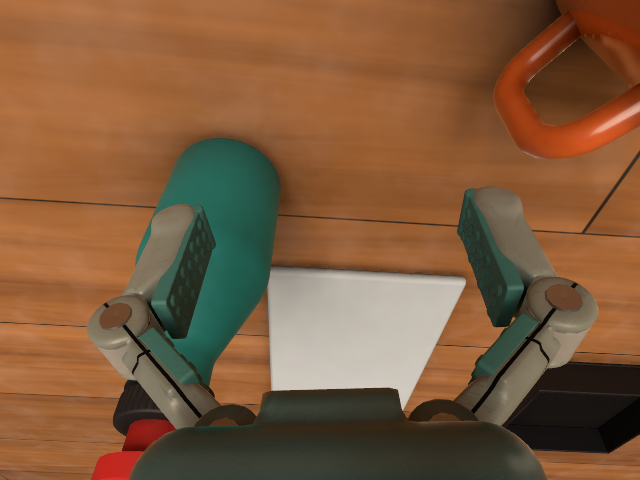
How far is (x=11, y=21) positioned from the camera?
18.4 centimetres

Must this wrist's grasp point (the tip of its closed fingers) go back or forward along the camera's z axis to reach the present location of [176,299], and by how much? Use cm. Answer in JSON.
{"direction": "back", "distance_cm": 2.3}

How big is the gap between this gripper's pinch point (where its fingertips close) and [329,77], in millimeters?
105

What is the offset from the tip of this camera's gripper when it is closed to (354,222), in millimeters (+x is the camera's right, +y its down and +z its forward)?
(18, -4, 145)

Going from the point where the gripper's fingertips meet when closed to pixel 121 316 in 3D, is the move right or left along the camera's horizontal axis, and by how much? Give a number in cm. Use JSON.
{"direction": "left", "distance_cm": 4.5}

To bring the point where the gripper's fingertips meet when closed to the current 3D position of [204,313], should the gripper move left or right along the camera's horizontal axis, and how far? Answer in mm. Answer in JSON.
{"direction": "left", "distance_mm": 48}

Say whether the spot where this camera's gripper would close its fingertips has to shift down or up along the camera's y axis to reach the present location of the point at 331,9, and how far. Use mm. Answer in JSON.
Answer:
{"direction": "up", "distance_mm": 90}

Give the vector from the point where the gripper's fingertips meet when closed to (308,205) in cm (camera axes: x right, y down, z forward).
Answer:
(-1.1, -1.4, 13.6)

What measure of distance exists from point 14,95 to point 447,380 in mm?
400

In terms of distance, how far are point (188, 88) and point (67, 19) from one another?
55 millimetres

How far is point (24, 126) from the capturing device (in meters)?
0.221

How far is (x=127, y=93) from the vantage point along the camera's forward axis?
8.15 inches

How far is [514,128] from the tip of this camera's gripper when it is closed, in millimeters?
75

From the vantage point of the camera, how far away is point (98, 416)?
1.614 feet

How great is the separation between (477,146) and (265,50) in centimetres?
11.8

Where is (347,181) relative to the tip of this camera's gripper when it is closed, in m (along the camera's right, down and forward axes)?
(0.012, -0.026, 0.123)

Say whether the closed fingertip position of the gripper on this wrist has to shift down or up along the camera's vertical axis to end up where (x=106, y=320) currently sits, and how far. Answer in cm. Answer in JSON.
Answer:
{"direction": "down", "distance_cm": 2.4}

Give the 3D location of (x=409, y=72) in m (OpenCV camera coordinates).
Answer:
(0.042, -0.078, 0.197)

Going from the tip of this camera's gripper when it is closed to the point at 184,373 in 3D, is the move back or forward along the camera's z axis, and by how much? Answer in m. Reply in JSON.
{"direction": "back", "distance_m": 0.040}

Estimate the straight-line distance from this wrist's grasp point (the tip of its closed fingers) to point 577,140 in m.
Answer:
0.077
